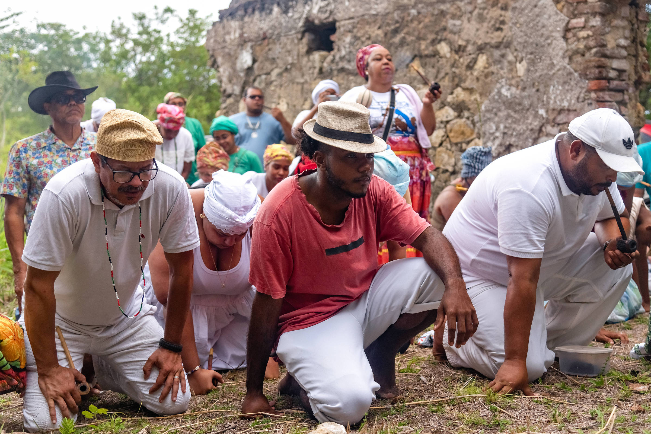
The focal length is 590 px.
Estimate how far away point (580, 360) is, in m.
3.213
